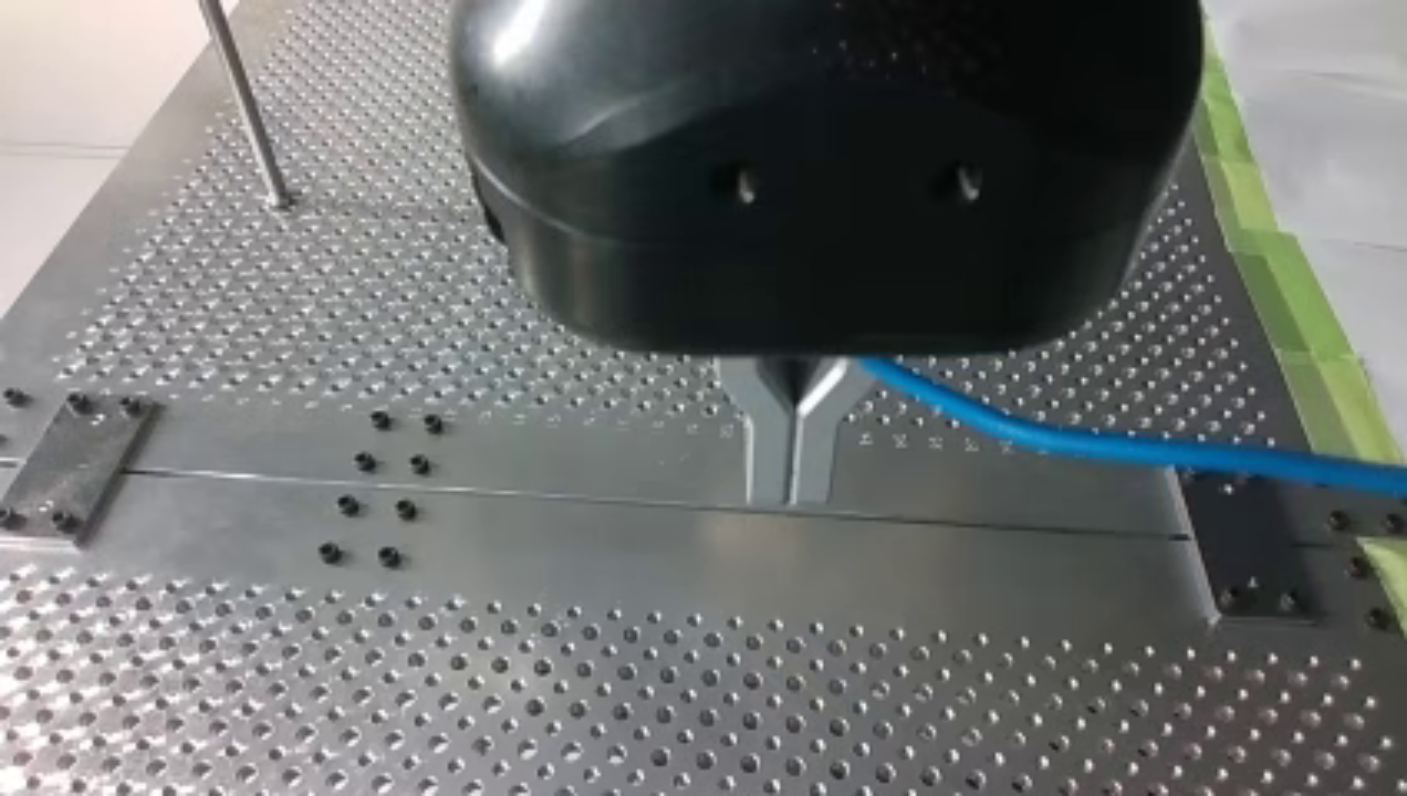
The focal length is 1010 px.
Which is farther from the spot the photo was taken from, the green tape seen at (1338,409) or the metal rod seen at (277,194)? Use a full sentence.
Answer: Comparing the metal rod seen at (277,194) and the green tape seen at (1338,409), the more distant object is the metal rod.
